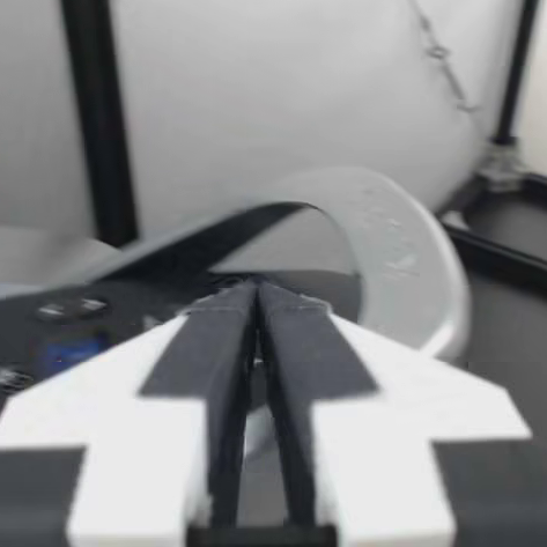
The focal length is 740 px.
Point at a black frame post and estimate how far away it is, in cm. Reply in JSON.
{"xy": [86, 9], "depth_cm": 34.5}
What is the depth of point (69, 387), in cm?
7.1
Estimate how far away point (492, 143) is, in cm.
74.9
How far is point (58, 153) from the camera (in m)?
0.380
